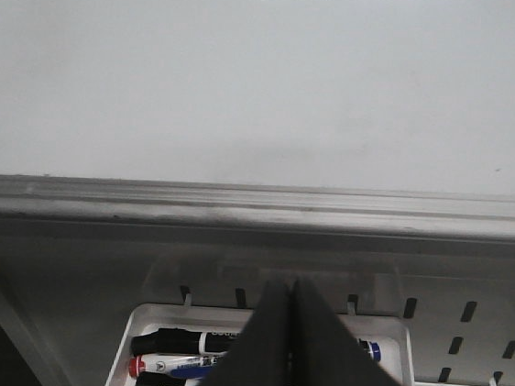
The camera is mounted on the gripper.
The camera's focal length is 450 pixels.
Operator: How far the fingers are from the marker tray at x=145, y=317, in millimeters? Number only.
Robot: 252
